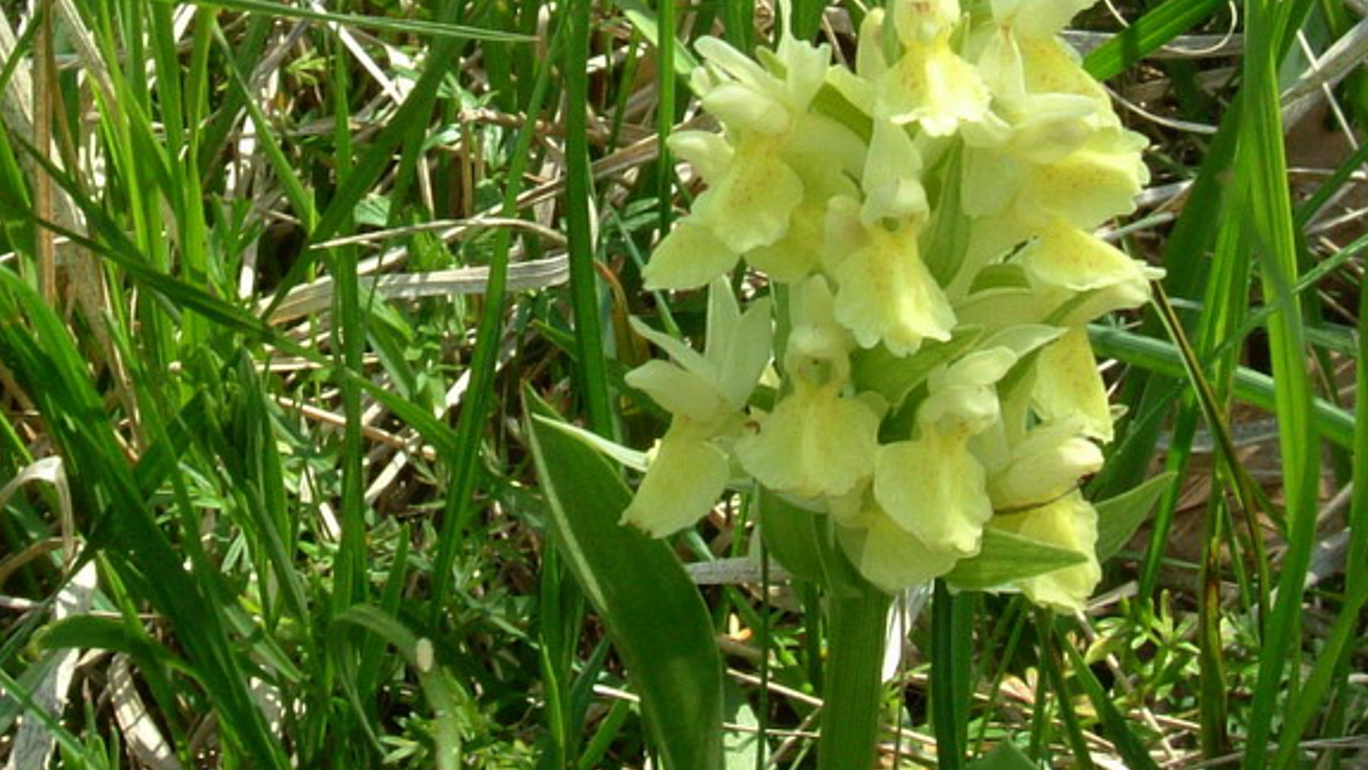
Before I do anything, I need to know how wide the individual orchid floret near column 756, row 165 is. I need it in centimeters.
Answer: 1.5 centimeters or so.
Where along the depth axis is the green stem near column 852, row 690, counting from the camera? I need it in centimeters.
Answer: Around 25.7 centimeters.
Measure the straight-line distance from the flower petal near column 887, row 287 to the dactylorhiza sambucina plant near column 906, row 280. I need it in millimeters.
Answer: Best guess: 2 millimeters.
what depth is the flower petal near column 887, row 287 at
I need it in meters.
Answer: The depth is 0.237 meters.
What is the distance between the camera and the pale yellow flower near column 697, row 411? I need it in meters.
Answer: The depth is 0.251 meters.
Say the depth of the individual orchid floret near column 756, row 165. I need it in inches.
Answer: Approximately 9.7 inches.
